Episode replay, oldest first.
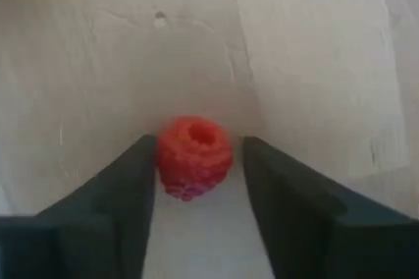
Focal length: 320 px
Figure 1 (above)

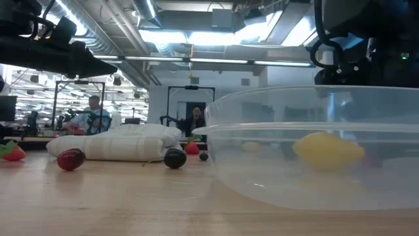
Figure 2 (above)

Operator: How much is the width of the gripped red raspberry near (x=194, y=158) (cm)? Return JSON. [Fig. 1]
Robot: {"value_cm": 2.2}
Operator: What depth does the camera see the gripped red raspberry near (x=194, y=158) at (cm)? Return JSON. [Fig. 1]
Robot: {"value_cm": 9.1}
